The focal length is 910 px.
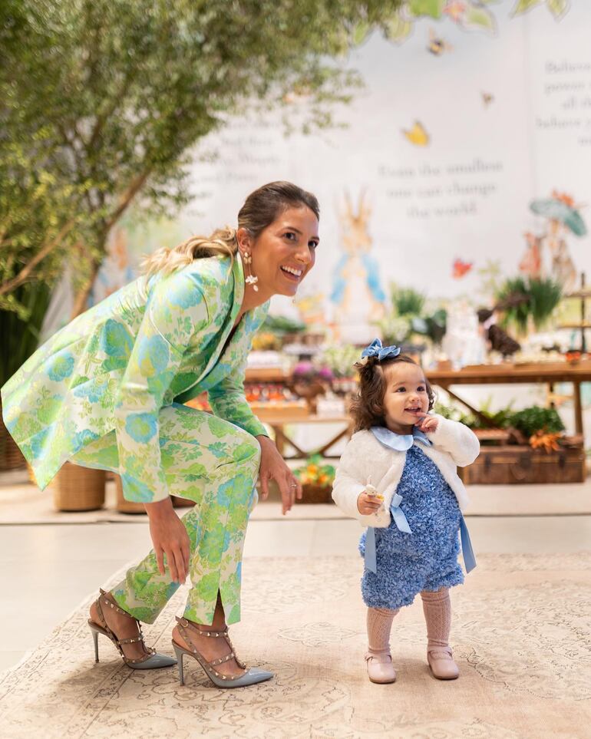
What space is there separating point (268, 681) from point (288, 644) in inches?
14.4

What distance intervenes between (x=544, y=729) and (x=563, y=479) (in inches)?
179

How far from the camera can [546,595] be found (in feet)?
11.1

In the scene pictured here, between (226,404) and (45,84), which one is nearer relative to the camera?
(226,404)

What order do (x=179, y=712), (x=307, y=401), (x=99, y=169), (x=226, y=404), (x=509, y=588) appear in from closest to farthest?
(x=179, y=712)
(x=226, y=404)
(x=509, y=588)
(x=307, y=401)
(x=99, y=169)

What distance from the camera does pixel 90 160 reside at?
25.7 feet

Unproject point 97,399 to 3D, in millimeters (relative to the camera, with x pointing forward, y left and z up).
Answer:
(2502, 545, -82)

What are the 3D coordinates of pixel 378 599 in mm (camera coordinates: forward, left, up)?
(2535, -230, -641)

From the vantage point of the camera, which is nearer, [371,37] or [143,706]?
[143,706]

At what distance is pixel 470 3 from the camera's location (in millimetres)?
8961

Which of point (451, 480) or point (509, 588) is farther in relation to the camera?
point (509, 588)

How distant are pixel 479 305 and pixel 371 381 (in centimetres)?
649

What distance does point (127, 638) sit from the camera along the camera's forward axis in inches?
104

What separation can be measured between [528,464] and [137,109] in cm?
456

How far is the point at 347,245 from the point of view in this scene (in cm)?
920

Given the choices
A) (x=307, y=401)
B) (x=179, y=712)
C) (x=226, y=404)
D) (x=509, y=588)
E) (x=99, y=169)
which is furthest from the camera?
(x=99, y=169)

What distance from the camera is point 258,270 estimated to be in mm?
2531

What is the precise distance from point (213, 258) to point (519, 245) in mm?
6916

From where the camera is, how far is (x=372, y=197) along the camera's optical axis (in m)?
9.18

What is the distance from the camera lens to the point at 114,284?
9.43 meters

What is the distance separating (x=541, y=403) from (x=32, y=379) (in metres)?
7.11

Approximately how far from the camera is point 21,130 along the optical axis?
7363 mm

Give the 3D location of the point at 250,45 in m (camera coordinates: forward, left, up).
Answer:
(8.13, 0.40, 2.89)
